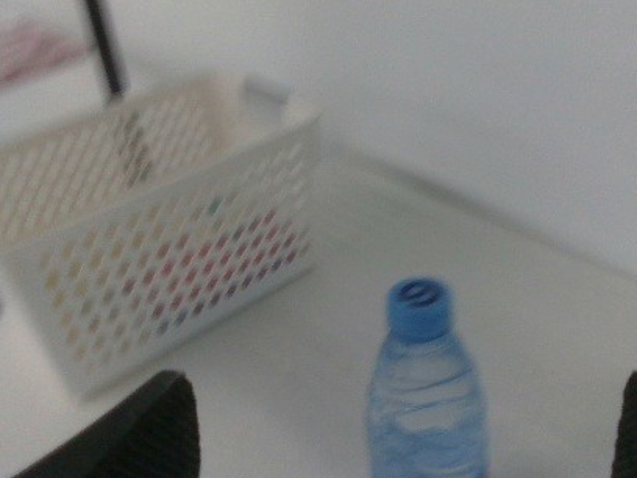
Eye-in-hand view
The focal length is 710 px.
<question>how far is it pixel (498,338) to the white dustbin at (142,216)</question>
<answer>28.0cm</answer>
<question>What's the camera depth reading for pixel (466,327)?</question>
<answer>56.0cm</answer>
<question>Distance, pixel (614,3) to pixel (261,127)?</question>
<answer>32.4cm</answer>
